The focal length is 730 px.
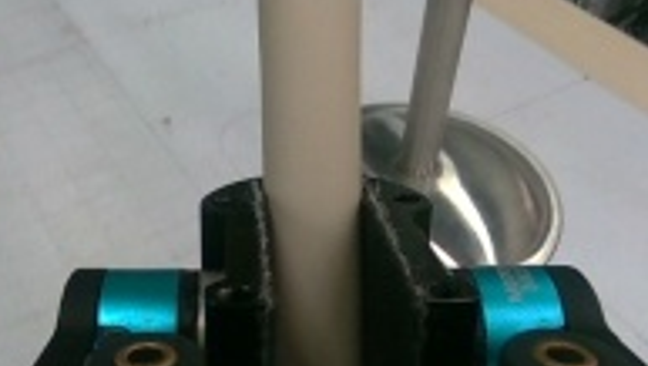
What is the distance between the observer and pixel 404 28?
20.01 inches

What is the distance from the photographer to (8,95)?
1.413 feet

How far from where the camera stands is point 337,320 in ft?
0.331

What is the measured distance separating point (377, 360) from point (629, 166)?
1.175 feet

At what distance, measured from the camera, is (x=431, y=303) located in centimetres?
7.6

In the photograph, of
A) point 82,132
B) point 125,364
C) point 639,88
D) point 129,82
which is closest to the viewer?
point 125,364

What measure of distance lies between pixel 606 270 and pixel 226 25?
0.285 m

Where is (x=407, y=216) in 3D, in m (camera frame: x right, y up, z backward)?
(0.010, -0.004, -0.095)

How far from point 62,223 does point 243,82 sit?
0.151m

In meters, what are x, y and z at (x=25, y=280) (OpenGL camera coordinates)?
(-0.140, -0.046, -0.326)

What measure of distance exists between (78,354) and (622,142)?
404 millimetres

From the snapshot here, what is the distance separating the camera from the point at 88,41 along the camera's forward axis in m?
0.478

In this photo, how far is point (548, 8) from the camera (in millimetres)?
548

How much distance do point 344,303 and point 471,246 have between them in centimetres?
25.3

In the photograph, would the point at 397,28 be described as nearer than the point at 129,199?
No

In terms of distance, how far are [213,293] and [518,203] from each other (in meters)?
0.318

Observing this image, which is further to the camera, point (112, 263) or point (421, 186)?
point (421, 186)

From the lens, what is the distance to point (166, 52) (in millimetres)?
473

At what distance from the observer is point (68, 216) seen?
0.358 metres

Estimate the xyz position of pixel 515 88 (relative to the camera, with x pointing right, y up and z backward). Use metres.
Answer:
(0.114, 0.057, -0.465)

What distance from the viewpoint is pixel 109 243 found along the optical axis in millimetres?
347

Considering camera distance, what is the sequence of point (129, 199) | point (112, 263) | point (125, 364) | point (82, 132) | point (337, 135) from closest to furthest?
point (125, 364) → point (337, 135) → point (112, 263) → point (129, 199) → point (82, 132)

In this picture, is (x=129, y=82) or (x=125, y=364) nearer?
(x=125, y=364)
